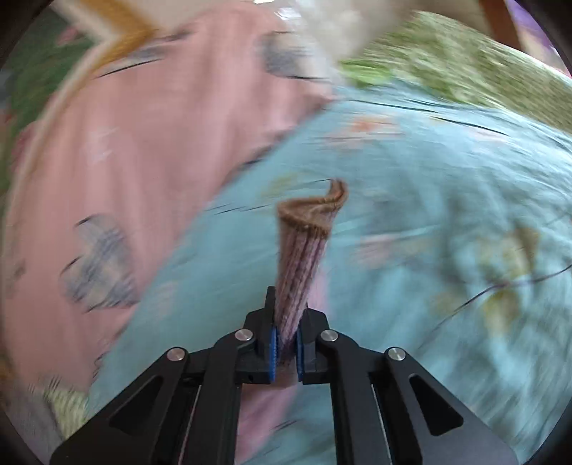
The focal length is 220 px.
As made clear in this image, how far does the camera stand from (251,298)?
194 millimetres

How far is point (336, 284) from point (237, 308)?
0.320ft

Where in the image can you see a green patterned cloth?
(465, 64)

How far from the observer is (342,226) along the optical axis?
17.8 cm

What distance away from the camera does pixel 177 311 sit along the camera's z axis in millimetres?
247

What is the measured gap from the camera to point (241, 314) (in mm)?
190

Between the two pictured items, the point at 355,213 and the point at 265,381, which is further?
the point at 355,213

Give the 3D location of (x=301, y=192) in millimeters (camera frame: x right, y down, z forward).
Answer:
(18, -46, 225)

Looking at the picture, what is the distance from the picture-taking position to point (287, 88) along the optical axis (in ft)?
1.044

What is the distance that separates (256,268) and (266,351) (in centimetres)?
14.0

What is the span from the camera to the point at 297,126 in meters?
0.308

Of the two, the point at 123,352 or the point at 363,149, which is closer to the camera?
the point at 363,149

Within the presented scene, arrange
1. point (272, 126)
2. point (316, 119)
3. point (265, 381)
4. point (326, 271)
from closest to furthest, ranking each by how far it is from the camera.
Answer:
1. point (265, 381)
2. point (326, 271)
3. point (316, 119)
4. point (272, 126)

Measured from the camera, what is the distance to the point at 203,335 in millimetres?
204

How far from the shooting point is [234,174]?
0.333 metres

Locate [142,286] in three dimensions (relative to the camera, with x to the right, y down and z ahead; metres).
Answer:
(-0.285, 0.100, 0.368)

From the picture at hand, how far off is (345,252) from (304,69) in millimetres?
348

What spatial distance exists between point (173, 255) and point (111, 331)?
299 millimetres
